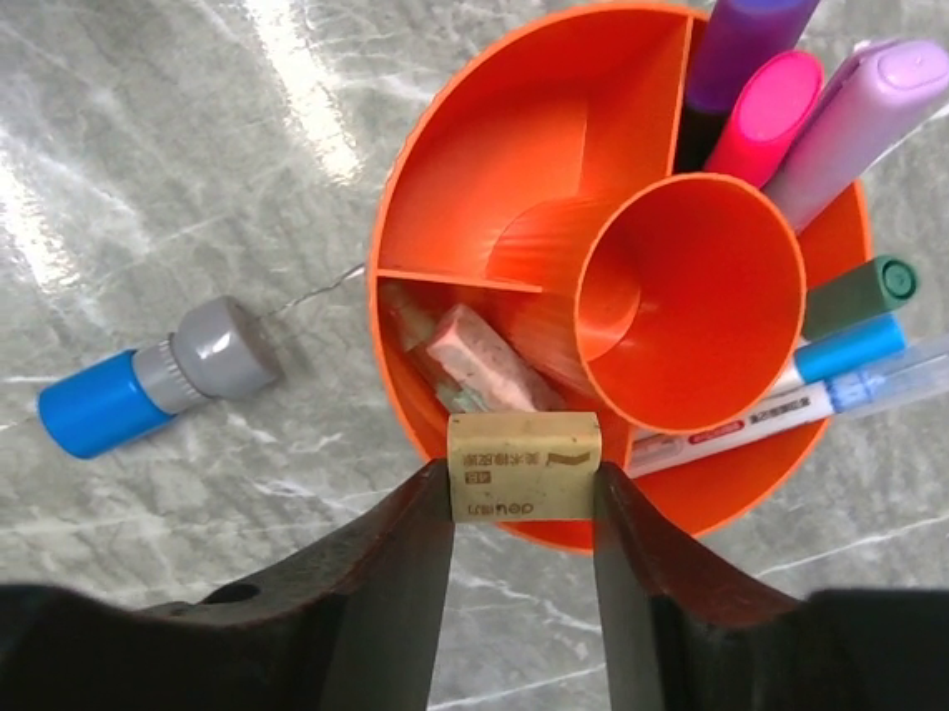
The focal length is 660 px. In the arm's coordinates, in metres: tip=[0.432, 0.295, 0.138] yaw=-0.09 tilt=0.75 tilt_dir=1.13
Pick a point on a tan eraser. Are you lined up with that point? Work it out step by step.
Tan eraser: pixel (524, 467)
Spot straight below the gripper: (520, 476)
Offset right in the picture: about -0.001 m
Offset up in the picture: about 0.005 m
Picture right, in the arm's axes = (cos(yaw), sin(yaw)) = (cos(-0.09), sin(-0.09)) = (0.996, -0.090)
Picture up, in the arm's axes = (-sin(yaw), cos(yaw)) = (0.090, 0.996)
Move = offset right * picture right + offset up * picture up = -0.001 * (0.996, -0.090) + 0.005 * (0.090, 0.996) = (-0.001, 0.005) m
Goal = tip + move = (0.432, 0.295) + (-0.001, 0.005) = (0.431, 0.300) m
Distance to move = sqrt((-0.001)^2 + 0.005^2) = 0.005 m
Lined up (within 0.02 m)? 0.005 < 0.02, so yes
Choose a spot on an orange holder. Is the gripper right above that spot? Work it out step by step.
Orange holder: pixel (436, 200)
Spot straight below the gripper: (520, 476)
Offset right in the picture: about -0.006 m
Offset up in the picture: about 0.070 m
Picture right, in the arm's axes = (cos(yaw), sin(yaw)) = (cos(-0.09), sin(-0.09)) = (0.996, -0.090)
Picture up, in the arm's axes = (-sin(yaw), cos(yaw)) = (0.090, 0.996)
Move = offset right * picture right + offset up * picture up = -0.006 * (0.996, -0.090) + 0.070 * (0.090, 0.996) = (0.000, 0.070) m
Goal = tip + move = (0.432, 0.295) + (0.000, 0.070) = (0.432, 0.365) m
Distance to move = sqrt(0.000^2 + 0.070^2) = 0.070 m
Lined up (within 0.02 m)? 0.070 >= 0.02, so no
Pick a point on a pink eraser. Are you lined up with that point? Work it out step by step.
Pink eraser: pixel (484, 356)
Spot straight below the gripper: (520, 476)
Offset right in the picture: about 0.004 m
Offset up in the picture: about 0.020 m
Picture right, in the arm's axes = (cos(yaw), sin(yaw)) = (cos(-0.09), sin(-0.09)) = (0.996, -0.090)
Picture up, in the arm's axes = (-sin(yaw), cos(yaw)) = (0.090, 0.996)
Move = offset right * picture right + offset up * picture up = 0.004 * (0.996, -0.090) + 0.020 * (0.090, 0.996) = (0.006, 0.020) m
Goal = tip + move = (0.432, 0.295) + (0.006, 0.020) = (0.438, 0.315) m
Distance to move = sqrt(0.006^2 + 0.020^2) = 0.021 m
Lined up (within 0.02 m)? 0.021 >= 0.02, so no
